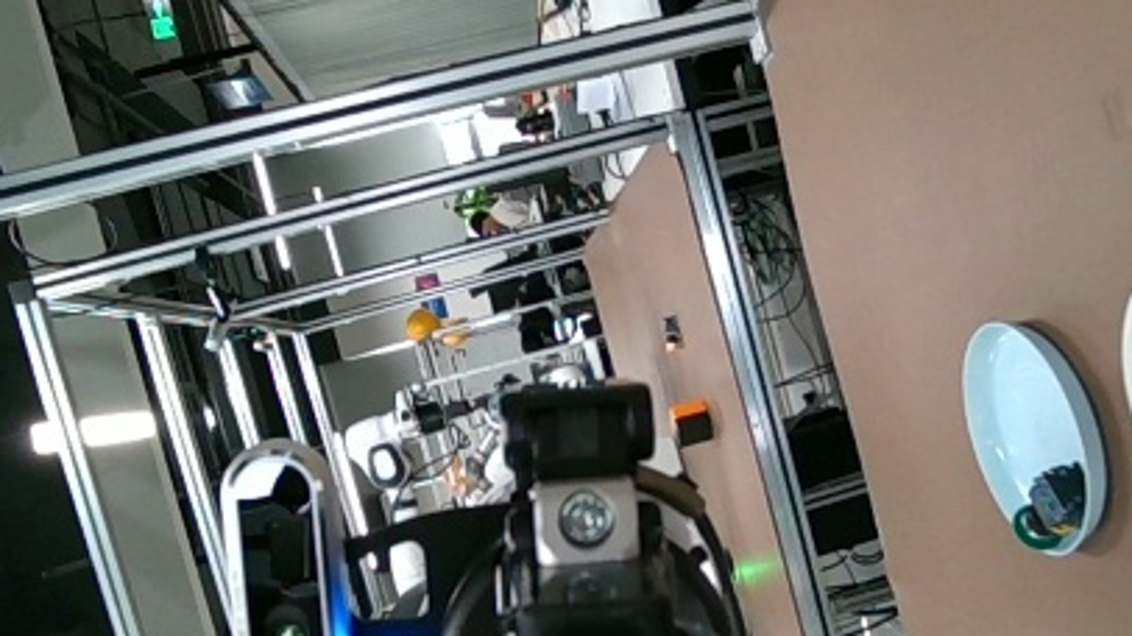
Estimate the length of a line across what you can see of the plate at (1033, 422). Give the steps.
True size ≈ 17.6 cm
Edges: (1004, 325), (1069, 553)
Size in the image = sqrt((1069 - 1004)^2 + (553 - 325)^2) = 237 px
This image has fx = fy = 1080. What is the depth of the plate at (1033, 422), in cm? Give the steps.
Distance = focal length * true size / size in the image = 1080 * 17.6 / 237 = 80.2 cm
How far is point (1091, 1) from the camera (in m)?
0.639
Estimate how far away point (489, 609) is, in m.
0.270
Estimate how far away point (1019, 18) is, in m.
0.726
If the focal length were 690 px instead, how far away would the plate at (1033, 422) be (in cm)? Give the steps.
Distance = focal length * true size / size in the image = 690 * 17.6 / 237 = 51.2 cm
